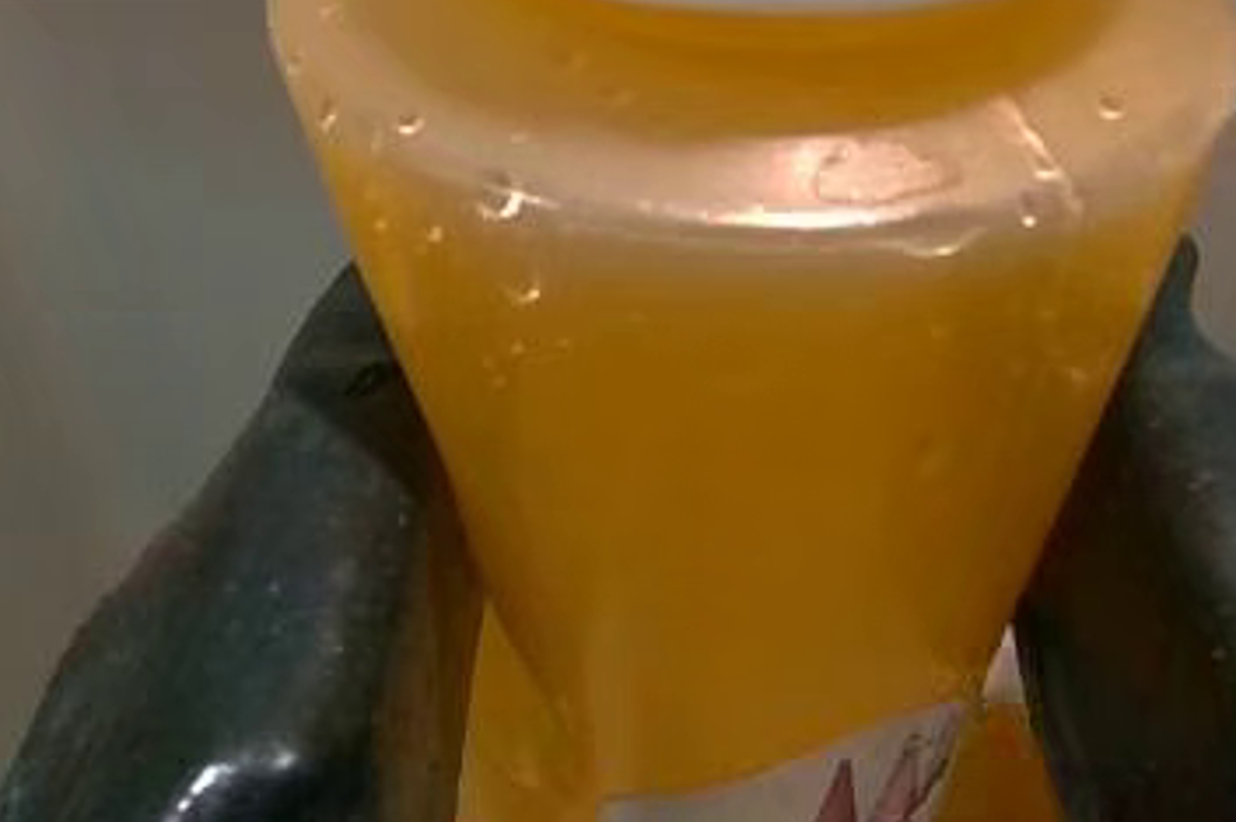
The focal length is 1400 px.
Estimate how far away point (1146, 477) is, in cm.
6.6
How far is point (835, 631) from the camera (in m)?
0.072
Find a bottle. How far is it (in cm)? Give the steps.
Position in the image: (758, 26)
Edges: (379, 307), (1197, 185)
Size in the image = sqrt((1197 - 379)^2 + (307 - 185)^2) = 827 px
True size: about 3.7 cm
Distance from the camera = focal length * true size / size in the image = 1400 * 3.7 / 827 = 6.3 cm
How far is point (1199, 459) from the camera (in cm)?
6.5
